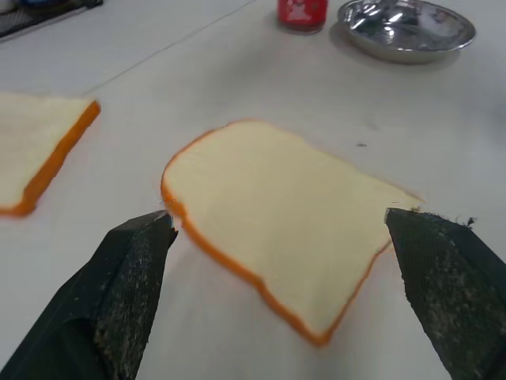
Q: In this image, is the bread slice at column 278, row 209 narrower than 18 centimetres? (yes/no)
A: yes
